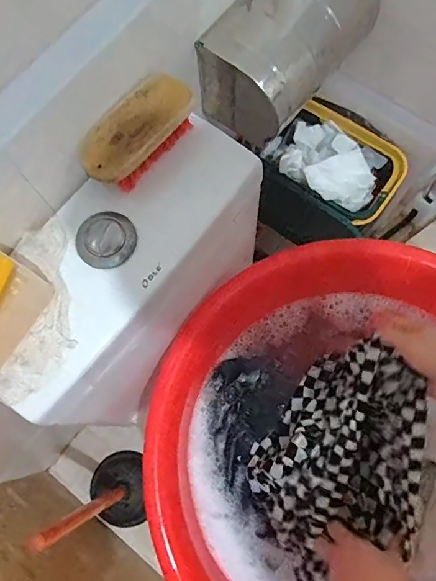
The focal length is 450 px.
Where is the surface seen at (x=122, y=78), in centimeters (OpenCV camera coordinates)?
(-10.8, -24.1, 51.0)

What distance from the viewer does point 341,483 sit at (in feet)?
1.68

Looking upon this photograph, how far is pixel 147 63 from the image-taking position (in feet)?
1.68

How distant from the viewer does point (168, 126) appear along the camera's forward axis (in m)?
0.43

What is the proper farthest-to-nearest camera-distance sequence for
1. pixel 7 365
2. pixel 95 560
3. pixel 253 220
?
pixel 95 560 > pixel 253 220 > pixel 7 365

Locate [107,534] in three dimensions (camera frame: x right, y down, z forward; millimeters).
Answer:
(-240, 527, 972)

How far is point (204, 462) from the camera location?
585 millimetres

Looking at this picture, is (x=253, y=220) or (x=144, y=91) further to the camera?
(x=253, y=220)

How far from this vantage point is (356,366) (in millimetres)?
499

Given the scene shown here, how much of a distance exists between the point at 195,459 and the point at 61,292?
11.74 inches

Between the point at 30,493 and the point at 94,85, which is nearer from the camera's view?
the point at 94,85

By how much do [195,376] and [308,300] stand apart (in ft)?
0.65

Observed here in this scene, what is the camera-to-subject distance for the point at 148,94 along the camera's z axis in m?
0.44

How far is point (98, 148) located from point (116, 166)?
0.03m

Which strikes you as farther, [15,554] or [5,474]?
[5,474]

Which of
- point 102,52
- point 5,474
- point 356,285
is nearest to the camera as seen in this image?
point 102,52

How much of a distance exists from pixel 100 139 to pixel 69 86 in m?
0.12

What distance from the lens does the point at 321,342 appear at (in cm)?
64.1

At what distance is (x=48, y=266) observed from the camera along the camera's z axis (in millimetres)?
429

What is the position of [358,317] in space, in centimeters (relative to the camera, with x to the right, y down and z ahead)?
(20.1, 3.9, 64.7)

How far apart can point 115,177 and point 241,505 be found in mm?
428

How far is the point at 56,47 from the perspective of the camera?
1.612 feet

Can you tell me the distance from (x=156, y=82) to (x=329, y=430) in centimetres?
42.5
